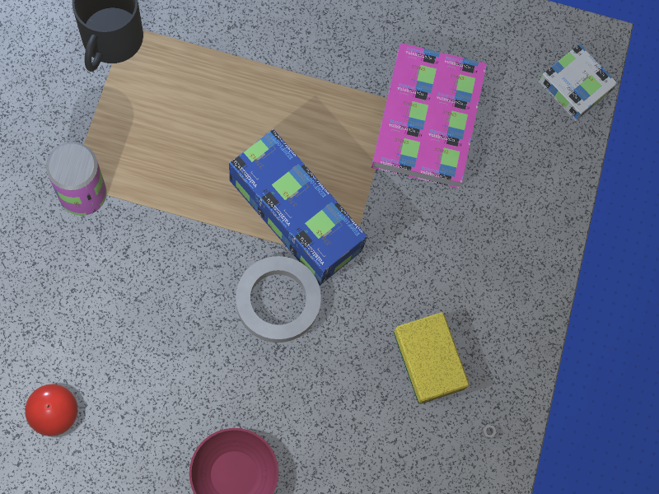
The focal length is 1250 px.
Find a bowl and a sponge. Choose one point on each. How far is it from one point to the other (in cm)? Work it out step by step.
Bowl: at (234, 464), depth ≈ 164.7 cm
Sponge: at (431, 358), depth ≈ 167.4 cm
Offset in the image plane ≈ 29.5 cm
Depth offset = 167.4 - 164.7 = 2.7 cm
Total distance = √(offset in the image plane² + depth offset²) = √(29.5² + 2.7²) = 29.6 cm
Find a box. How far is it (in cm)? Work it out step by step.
Location: (296, 206)
Opposite edges: (246, 149), (346, 264)
Span in the image = √((346 - 246)² + (264 - 149)²) = 152 px
Actual span ≈ 20.6 cm
Depth = focal length × actual span / span in the image = 1250 × 20.6 / 152 = 169.4 cm
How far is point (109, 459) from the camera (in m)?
1.64
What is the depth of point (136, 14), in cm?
170.6
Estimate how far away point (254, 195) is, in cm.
168.1
